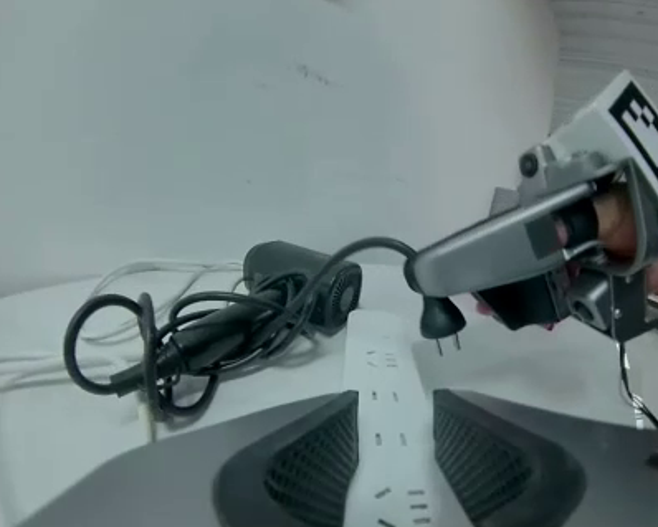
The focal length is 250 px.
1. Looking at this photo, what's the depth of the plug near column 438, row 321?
approx. 12.8 centimetres
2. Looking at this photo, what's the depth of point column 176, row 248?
approx. 34.3 centimetres
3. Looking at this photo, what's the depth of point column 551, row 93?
approx. 117.6 centimetres
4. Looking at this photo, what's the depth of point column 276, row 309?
approx. 19.1 centimetres
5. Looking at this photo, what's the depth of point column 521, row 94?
approx. 85.5 centimetres
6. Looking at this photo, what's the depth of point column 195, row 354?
approx. 15.1 centimetres
